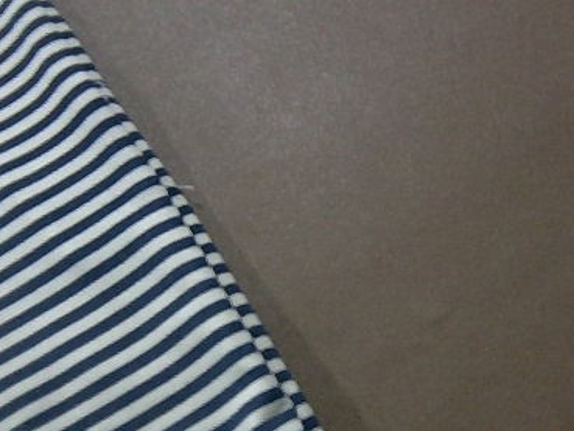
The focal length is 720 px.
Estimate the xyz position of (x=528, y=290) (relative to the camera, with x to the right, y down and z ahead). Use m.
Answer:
(0.060, 0.019, 0.176)

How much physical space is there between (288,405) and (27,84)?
0.118 meters

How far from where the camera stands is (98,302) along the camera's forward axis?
0.191 m

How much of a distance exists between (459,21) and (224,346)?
110 millimetres

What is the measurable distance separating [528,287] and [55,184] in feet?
0.421

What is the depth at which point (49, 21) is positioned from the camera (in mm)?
216

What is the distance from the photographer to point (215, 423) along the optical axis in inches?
6.91

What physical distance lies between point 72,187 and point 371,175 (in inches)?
3.19

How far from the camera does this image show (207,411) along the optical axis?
0.177 m

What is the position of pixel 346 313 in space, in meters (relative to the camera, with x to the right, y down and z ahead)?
(0.015, 0.025, 0.180)

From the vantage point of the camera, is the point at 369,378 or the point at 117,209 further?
the point at 117,209

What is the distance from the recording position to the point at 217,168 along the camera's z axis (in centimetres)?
19.7

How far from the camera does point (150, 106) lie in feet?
0.676

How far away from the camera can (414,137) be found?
7.59 inches

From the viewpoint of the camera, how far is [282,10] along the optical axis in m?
0.211

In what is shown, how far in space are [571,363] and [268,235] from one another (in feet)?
0.271

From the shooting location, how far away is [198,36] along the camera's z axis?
21.1 centimetres

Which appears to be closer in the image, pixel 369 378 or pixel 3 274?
pixel 369 378

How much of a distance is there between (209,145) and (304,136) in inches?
1.02

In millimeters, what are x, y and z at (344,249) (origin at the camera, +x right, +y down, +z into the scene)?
(15, 9, 185)
